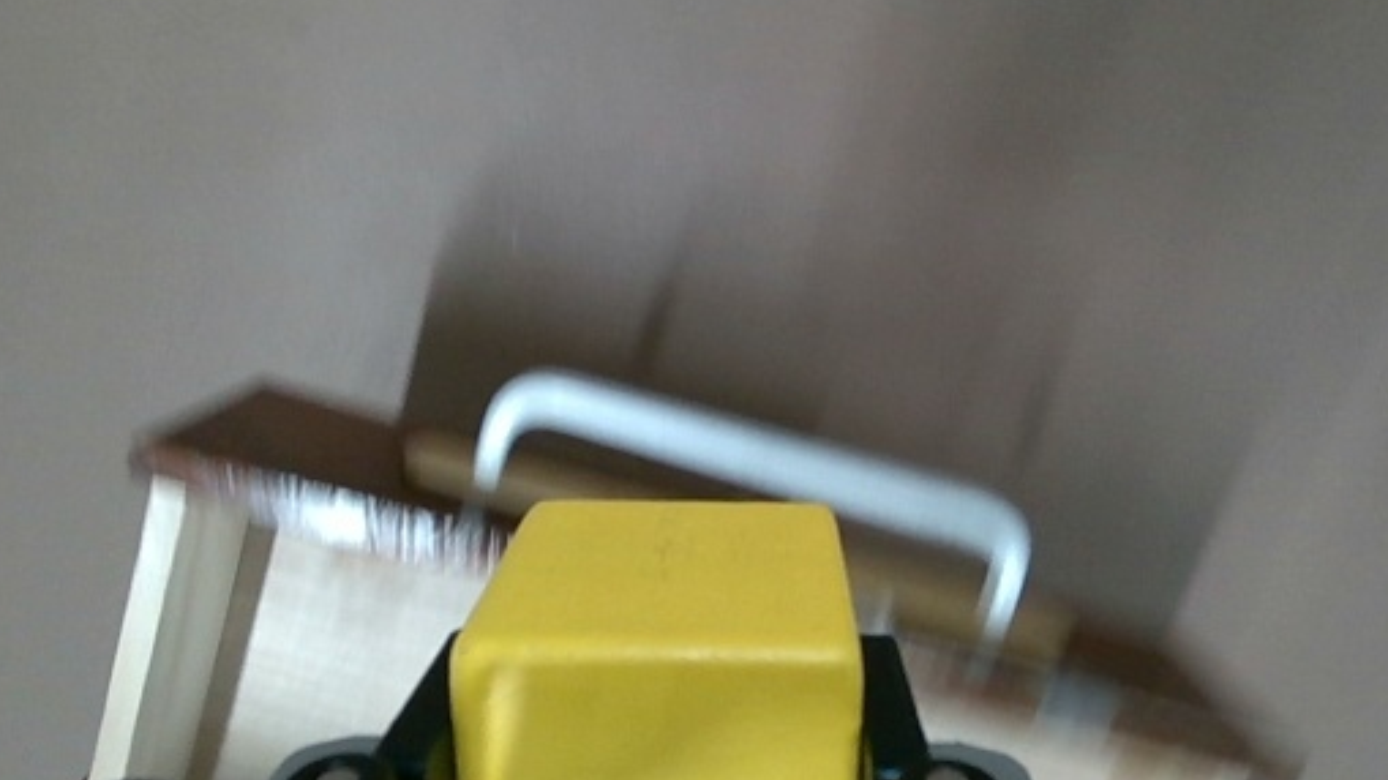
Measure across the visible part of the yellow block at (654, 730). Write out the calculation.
Physical size ≈ 5.2 cm
Edge pixels: (454, 730), (860, 730)
Size in pixels = 860 - 454 = 406 px
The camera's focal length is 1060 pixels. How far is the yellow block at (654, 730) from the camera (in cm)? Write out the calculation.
Distance from the camera = focal length * physical size / size in pixels = 1060 * 5.2 / 406 = 13.6 cm
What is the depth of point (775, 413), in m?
0.464
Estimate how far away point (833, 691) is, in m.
0.133
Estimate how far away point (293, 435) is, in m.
0.309
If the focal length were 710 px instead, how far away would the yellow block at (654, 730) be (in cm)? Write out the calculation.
Distance from the camera = focal length * physical size / size in pixels = 710 * 5.2 / 406 = 9.1 cm
